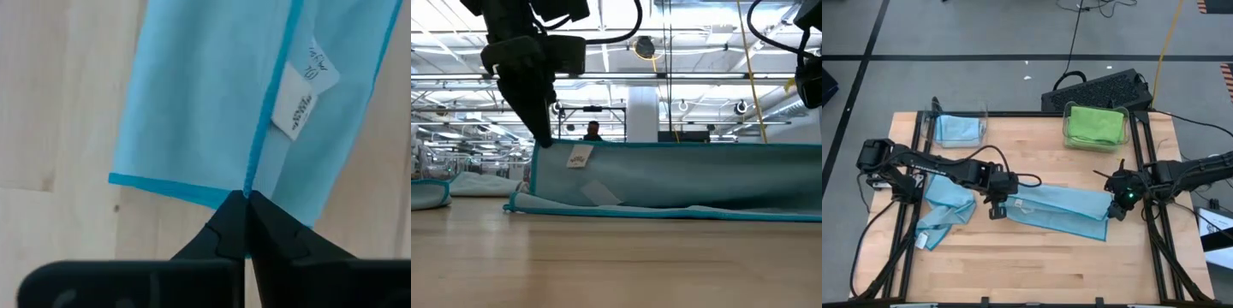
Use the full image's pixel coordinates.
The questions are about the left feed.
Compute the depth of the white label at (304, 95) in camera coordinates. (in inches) 6.7 in
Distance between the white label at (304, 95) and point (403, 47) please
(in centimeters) 7.8 cm
